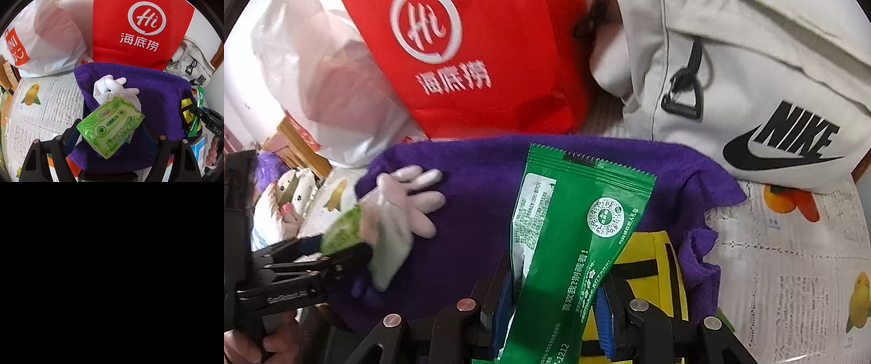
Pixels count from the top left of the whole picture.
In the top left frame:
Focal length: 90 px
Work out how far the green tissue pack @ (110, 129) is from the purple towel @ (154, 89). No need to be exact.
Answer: around 178 millimetres
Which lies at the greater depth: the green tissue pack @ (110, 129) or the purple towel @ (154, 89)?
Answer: the purple towel
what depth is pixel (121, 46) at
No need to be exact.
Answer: around 182 millimetres
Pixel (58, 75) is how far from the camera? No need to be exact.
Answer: around 195 millimetres
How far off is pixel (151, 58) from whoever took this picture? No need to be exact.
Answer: around 199 millimetres
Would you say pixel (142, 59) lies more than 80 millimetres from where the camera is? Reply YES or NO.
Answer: YES
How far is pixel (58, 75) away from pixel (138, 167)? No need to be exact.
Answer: around 276 millimetres
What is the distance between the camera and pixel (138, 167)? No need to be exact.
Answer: around 107 millimetres
